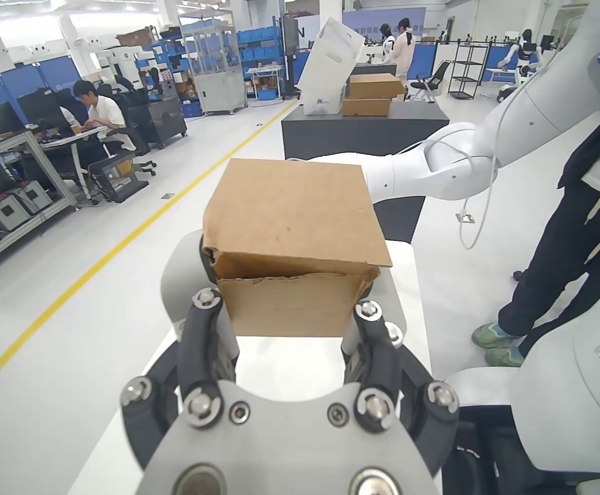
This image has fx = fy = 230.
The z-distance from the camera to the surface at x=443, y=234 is 6.0 ft.
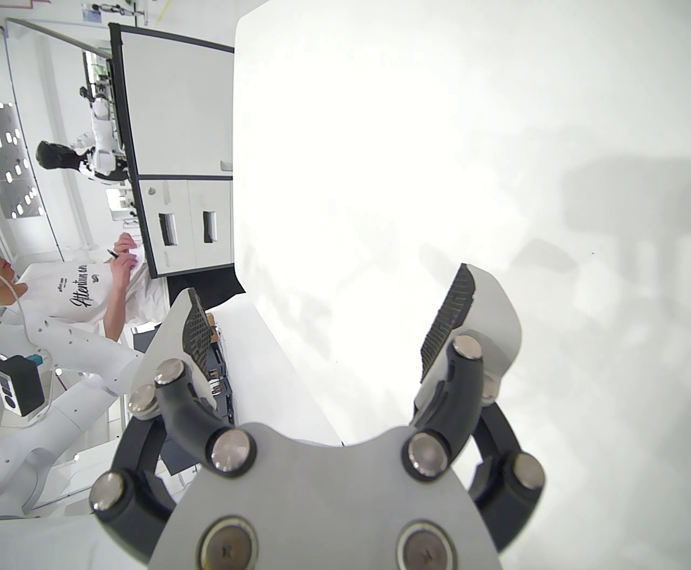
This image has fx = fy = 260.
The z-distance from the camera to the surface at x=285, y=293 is 1.6 ft.
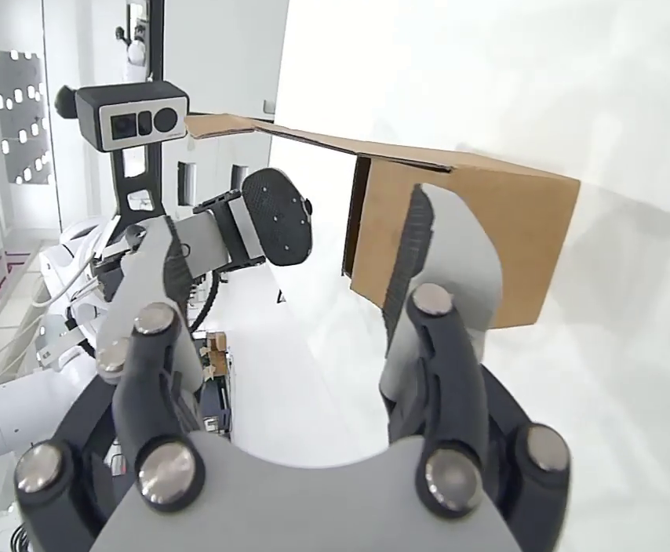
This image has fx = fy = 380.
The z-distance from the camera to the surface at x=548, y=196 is 0.6 ft.
